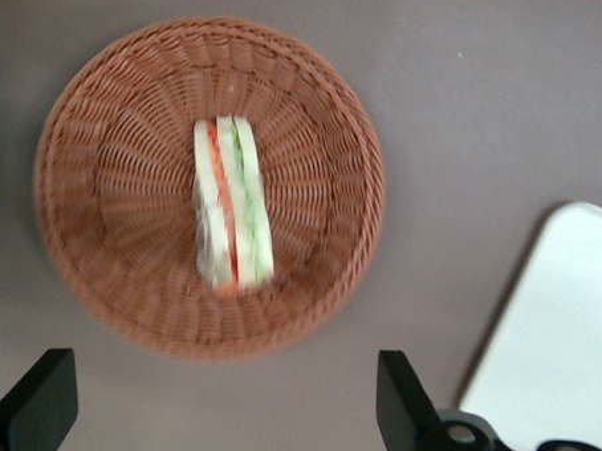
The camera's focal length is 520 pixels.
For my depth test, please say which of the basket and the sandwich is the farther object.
basket
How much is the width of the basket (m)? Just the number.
0.292
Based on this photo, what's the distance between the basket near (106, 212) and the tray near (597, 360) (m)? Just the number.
0.506
